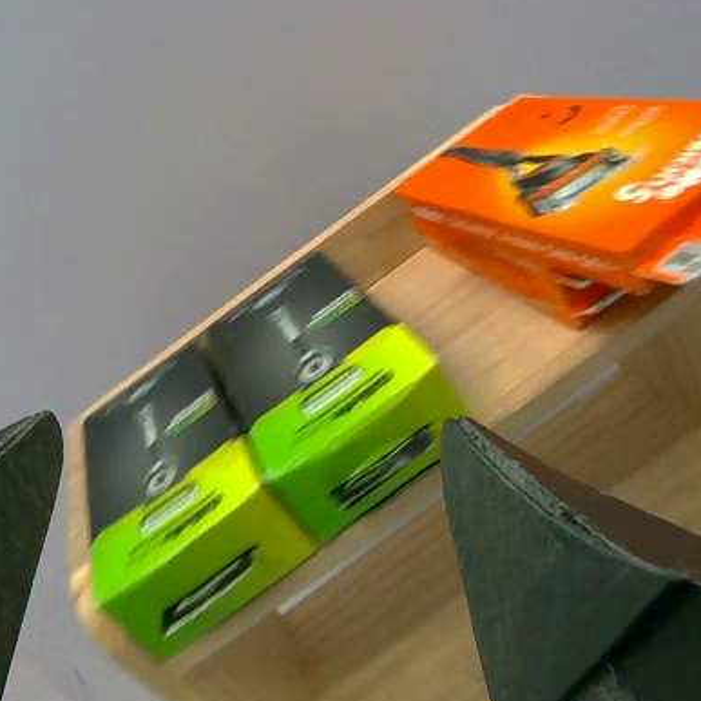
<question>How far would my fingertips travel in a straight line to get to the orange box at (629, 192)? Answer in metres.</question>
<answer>About 0.24 metres from the orange box at (629, 192).</answer>
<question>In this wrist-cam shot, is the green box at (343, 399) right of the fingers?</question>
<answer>yes</answer>
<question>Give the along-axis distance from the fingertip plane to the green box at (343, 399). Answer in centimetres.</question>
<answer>12 centimetres ahead.</answer>
